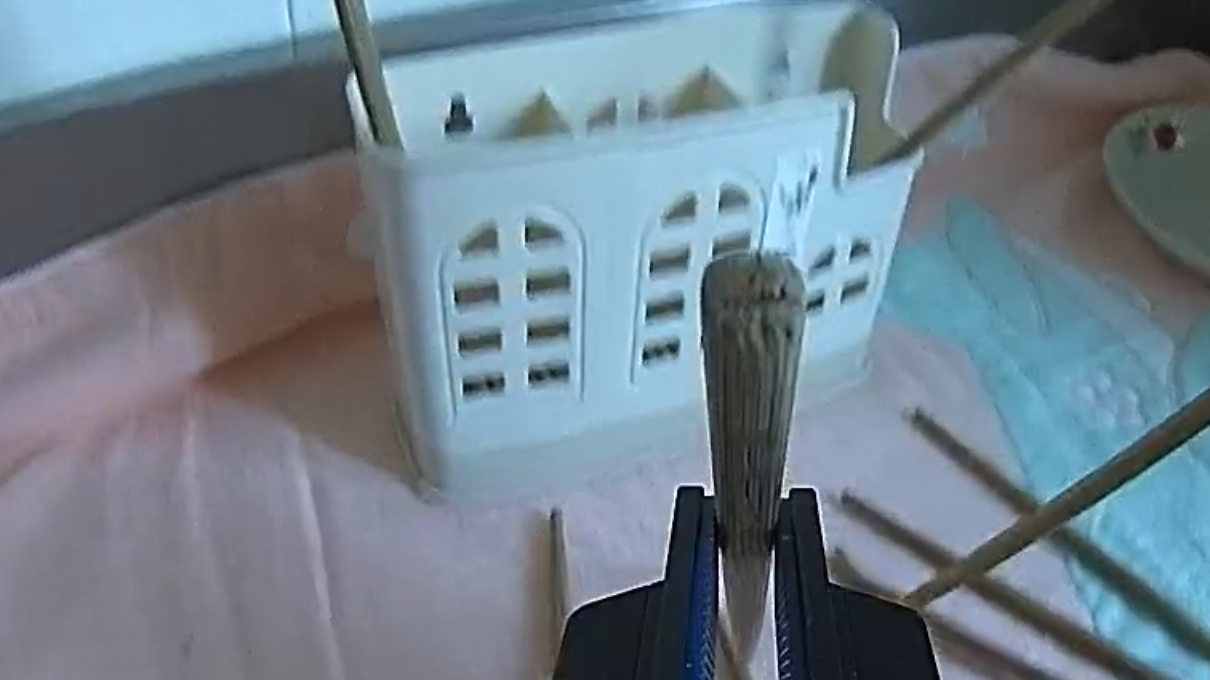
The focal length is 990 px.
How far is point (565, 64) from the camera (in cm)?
32.1
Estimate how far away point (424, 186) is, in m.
0.255
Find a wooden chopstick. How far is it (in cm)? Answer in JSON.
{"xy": [1089, 552], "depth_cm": 34.0}
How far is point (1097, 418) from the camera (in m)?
0.404
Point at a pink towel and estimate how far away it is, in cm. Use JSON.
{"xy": [101, 517], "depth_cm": 29.3}
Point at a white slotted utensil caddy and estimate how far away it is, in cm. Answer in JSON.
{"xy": [564, 184], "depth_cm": 27.3}
